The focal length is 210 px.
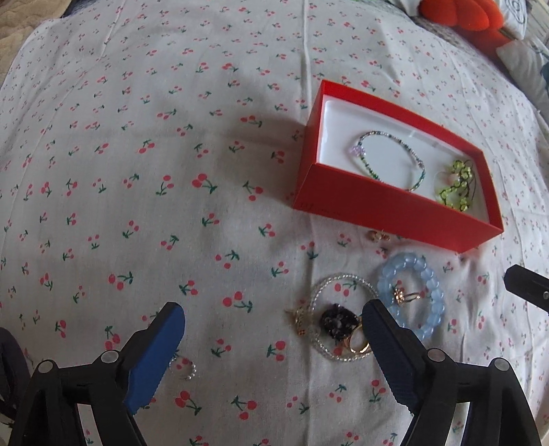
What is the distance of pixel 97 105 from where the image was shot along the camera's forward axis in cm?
20.1

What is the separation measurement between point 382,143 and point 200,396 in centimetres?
23.1

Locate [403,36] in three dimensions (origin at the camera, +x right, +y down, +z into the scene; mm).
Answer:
(224, -336, 298)

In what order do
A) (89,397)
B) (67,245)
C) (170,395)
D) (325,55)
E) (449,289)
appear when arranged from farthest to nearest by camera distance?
(325,55), (449,289), (67,245), (170,395), (89,397)

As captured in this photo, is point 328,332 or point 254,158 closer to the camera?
point 328,332

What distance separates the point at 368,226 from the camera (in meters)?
0.19

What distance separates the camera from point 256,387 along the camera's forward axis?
139mm

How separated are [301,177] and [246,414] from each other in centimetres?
16.7

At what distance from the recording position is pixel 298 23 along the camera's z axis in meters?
0.28

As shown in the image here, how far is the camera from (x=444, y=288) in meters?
0.18

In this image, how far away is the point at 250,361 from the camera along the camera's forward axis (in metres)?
0.15

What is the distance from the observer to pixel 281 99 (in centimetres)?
22.6

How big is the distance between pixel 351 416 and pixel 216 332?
0.11 meters

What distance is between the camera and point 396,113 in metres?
0.19

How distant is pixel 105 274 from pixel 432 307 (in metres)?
0.26

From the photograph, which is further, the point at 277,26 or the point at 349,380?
the point at 277,26

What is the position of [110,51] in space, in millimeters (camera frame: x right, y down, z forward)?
(-246, -268, 244)
